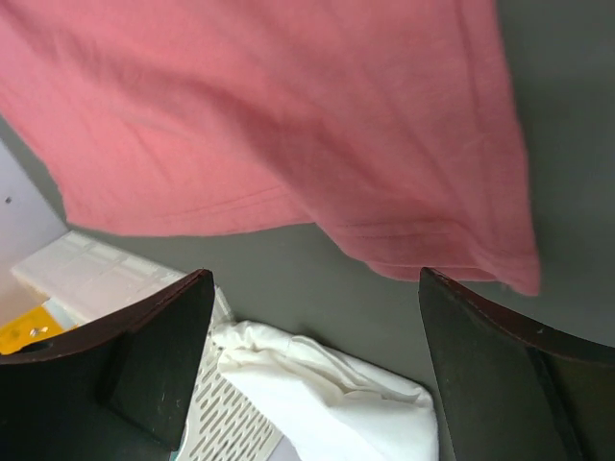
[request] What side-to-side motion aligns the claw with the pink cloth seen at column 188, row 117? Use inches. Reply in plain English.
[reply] Taken left-right from the claw, the pink cloth seen at column 188, row 117 is located 2.6 in left.
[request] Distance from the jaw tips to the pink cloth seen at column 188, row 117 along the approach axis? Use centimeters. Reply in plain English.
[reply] The fingertips would come level with the pink cloth seen at column 188, row 117 after a forward move of 8.7 cm.
